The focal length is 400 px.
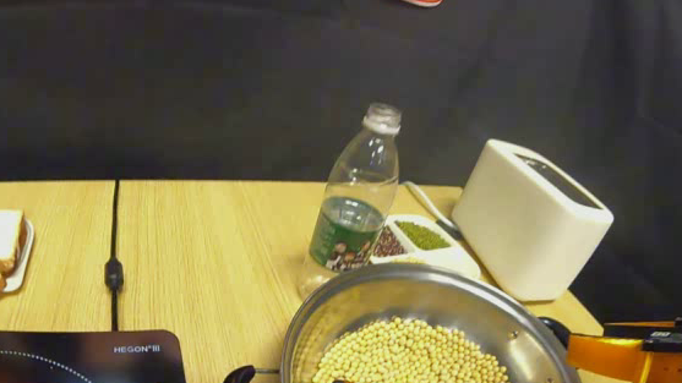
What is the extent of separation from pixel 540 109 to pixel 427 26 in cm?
30.3

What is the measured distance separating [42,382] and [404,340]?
311mm

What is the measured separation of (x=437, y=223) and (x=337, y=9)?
0.406 meters

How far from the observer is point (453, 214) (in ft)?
2.118

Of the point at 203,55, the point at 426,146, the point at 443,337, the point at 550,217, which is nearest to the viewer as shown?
the point at 443,337

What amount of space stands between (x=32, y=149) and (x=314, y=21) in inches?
19.64

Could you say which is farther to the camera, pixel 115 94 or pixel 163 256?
pixel 115 94

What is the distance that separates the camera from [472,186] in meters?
0.610

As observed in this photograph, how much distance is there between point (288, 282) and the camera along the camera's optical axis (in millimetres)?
426

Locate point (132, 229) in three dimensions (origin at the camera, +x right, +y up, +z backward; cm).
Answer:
(-25.6, -5.2, -43.3)

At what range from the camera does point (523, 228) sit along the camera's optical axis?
0.478m

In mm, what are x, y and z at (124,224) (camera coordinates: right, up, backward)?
(-270, -45, -436)

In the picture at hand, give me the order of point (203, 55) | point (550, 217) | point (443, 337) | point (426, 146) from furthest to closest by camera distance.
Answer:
point (426, 146), point (203, 55), point (550, 217), point (443, 337)

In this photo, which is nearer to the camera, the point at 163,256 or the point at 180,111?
the point at 163,256

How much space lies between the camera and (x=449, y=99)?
25.61 inches

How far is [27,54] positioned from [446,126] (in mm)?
694

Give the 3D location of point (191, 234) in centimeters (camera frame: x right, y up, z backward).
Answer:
(-18.5, -6.0, -45.9)

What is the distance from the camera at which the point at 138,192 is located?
1.680 feet

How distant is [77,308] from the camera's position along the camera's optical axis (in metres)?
0.296

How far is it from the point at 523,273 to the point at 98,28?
690mm

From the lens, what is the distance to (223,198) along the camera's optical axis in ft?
1.817

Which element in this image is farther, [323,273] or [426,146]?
[426,146]

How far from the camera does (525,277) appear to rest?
465 millimetres
